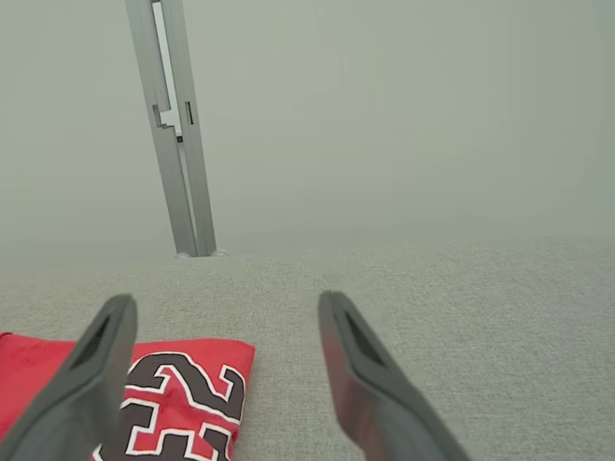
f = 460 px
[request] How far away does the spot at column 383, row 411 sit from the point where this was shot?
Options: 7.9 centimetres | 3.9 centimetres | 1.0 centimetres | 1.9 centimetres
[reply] 7.9 centimetres
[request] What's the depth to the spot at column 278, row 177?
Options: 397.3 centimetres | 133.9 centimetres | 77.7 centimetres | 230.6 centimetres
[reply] 77.7 centimetres
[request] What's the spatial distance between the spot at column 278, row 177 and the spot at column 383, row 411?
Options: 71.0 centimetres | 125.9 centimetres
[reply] 71.0 centimetres
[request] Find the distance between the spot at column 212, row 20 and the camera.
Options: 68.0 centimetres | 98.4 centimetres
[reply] 68.0 centimetres
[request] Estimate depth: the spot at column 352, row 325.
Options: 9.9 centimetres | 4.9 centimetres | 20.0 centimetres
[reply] 9.9 centimetres
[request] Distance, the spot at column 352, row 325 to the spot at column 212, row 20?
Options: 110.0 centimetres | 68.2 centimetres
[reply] 68.2 centimetres
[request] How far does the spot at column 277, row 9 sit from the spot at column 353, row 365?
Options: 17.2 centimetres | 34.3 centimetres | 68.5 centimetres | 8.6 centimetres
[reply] 68.5 centimetres
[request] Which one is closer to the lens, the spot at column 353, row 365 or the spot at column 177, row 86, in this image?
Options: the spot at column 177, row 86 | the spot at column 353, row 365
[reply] the spot at column 353, row 365
